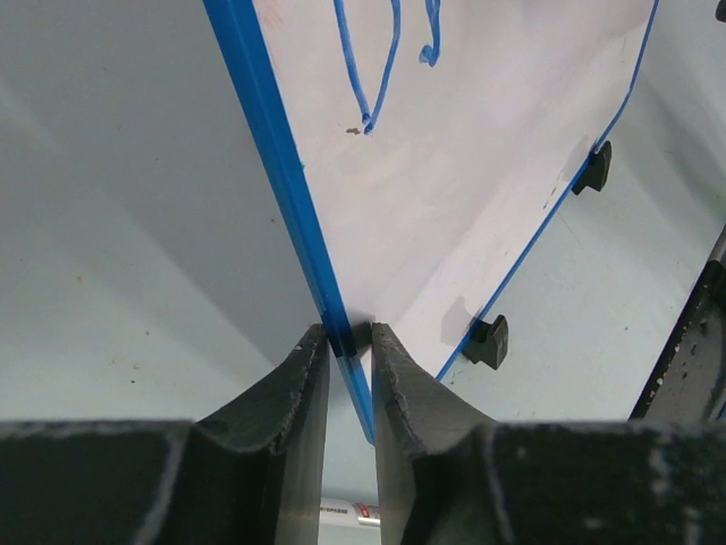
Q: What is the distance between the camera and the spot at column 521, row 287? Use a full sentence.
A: In camera coordinates, the spot at column 521, row 287 has a depth of 29.5cm.
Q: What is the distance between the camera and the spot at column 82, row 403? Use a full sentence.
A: In camera coordinates, the spot at column 82, row 403 has a depth of 18.4cm.
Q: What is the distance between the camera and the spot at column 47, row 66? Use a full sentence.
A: In camera coordinates, the spot at column 47, row 66 has a depth of 20.6cm.
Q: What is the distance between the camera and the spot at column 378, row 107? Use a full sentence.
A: In camera coordinates, the spot at column 378, row 107 has a depth of 10.7cm.
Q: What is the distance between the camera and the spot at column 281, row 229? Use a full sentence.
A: In camera coordinates, the spot at column 281, row 229 has a depth of 23.6cm.
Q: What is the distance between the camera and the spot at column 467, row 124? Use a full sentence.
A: In camera coordinates, the spot at column 467, row 124 has a depth of 14.7cm.
